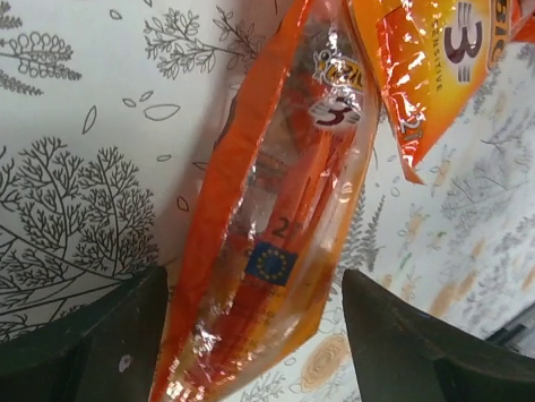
Looking at this frame, how far are the fingertips from the orange snack packet near (x=436, y=28)? (Unit: inches) No need to be exact.
Answer: 4 inches
